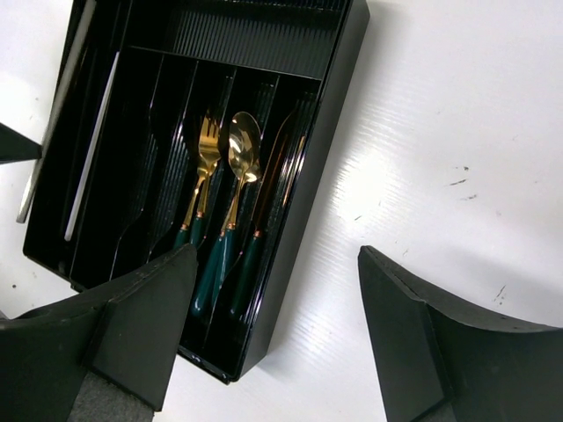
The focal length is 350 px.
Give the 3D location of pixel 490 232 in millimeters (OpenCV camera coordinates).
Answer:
(146, 18, 249)

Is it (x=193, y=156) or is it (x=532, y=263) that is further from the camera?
(x=193, y=156)

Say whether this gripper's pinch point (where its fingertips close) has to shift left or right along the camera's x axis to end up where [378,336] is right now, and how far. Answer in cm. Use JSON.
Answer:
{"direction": "right", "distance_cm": 3.6}

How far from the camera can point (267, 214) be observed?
312 millimetres

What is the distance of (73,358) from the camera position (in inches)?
2.58

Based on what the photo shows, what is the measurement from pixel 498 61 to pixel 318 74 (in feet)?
0.443

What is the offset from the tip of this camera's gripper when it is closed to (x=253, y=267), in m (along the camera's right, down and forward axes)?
(-0.026, 0.034, 0.162)

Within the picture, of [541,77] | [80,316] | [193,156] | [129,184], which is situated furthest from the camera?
[129,184]

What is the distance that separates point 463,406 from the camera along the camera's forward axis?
0.064 meters

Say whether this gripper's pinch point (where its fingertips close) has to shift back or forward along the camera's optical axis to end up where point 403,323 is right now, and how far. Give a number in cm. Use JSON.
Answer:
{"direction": "back", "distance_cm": 6.0}

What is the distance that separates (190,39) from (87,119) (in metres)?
0.160

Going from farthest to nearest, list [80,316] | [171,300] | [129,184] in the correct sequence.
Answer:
[129,184]
[171,300]
[80,316]

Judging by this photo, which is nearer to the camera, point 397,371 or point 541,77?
point 397,371

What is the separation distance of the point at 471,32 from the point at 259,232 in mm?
230

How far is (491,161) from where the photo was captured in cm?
24.9

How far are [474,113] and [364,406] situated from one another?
9.75 inches

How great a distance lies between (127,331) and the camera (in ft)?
0.284

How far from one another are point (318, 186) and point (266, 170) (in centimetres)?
4.7

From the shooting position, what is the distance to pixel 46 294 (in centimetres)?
44.6

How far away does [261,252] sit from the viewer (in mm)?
314

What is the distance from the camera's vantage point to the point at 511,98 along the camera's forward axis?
0.801 feet

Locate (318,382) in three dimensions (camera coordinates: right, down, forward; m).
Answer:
(0.026, 0.152, 0.299)

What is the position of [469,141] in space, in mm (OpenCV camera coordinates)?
(134, -50, 255)

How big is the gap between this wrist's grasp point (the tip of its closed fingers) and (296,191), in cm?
11.5

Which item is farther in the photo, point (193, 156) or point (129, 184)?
point (129, 184)

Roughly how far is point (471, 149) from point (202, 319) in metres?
0.274

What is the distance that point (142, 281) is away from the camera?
9.9cm
